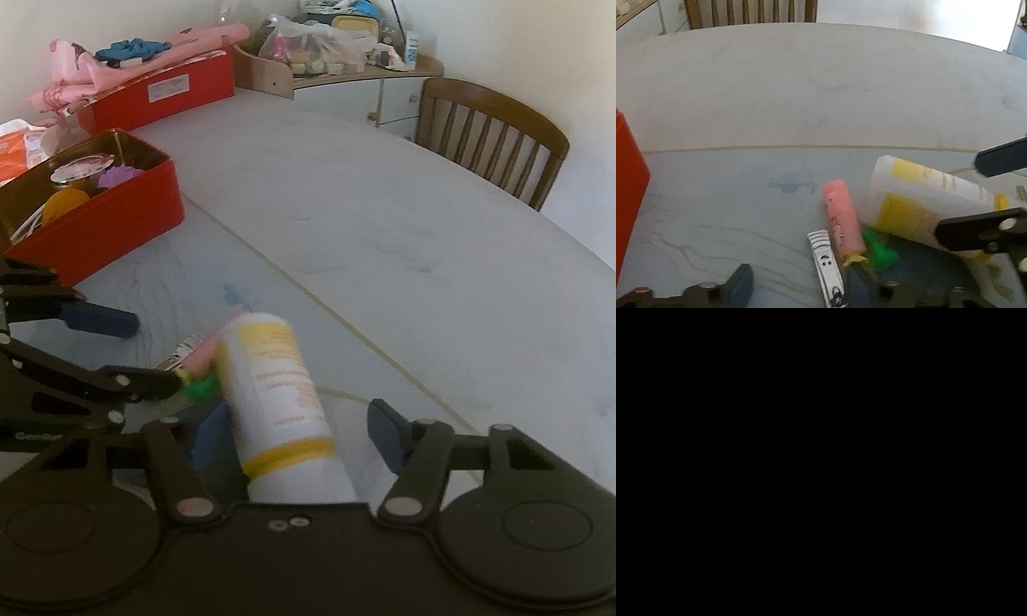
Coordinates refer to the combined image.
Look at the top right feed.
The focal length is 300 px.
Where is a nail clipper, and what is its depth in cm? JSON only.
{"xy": [828, 273], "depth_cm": 16.3}
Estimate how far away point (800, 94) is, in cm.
28.5
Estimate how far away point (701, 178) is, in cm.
21.7
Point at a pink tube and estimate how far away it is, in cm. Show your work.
Position in the image: (842, 222)
Endpoints: (828, 224), (856, 215)
Size in the image = sqrt((856 - 828)**2 + (224 - 215)**2) = 29 px
Physical size ~ 1.8 cm
Depth = focal length * physical size / size in the image = 300 * 1.8 / 29 = 18.6 cm
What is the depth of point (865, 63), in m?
0.330
